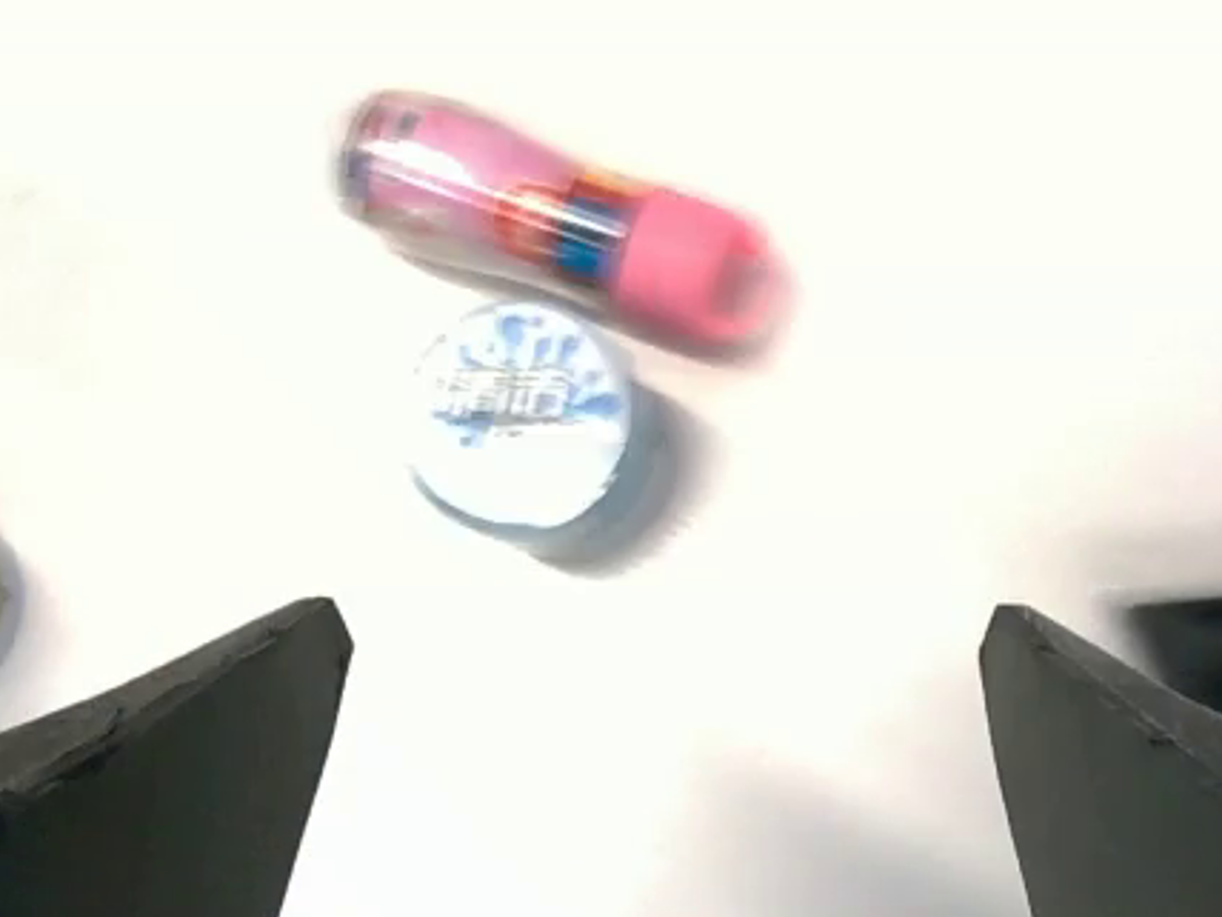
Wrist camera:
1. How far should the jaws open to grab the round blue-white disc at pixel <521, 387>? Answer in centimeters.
5.6 centimeters
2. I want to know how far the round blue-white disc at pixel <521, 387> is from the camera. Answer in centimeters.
29.3 centimeters
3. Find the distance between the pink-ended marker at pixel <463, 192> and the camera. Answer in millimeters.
331 millimeters
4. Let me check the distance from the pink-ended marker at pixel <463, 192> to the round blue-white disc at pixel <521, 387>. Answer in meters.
0.076 meters
